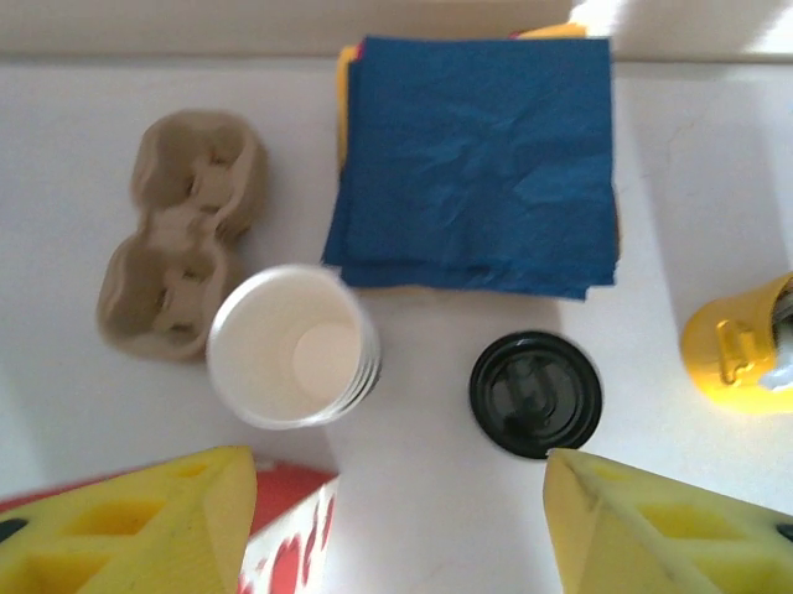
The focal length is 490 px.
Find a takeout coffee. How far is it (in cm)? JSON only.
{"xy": [535, 394], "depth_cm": 35.0}
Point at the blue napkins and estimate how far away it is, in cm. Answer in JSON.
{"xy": [477, 162], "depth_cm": 37.7}
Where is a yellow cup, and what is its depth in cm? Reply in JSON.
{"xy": [744, 340], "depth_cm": 29.7}
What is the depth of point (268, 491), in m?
0.29
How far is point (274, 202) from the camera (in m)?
0.46
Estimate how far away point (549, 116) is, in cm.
37.7
